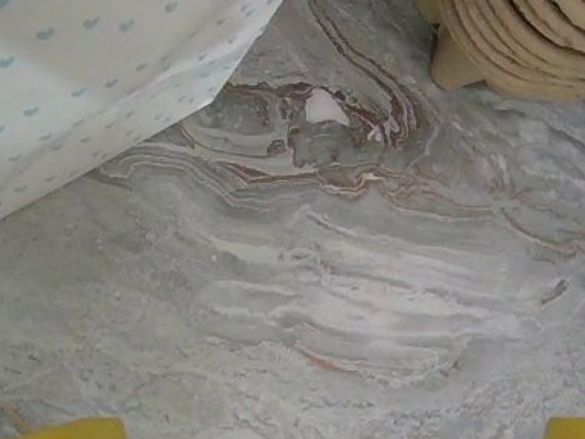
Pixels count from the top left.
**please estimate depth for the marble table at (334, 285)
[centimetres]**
24.3

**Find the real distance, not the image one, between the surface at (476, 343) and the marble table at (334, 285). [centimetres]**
7.4

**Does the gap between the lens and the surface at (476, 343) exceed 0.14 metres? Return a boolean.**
true

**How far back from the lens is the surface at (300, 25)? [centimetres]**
28.1

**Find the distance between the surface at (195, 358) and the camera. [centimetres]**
21.1

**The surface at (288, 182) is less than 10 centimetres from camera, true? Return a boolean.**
false

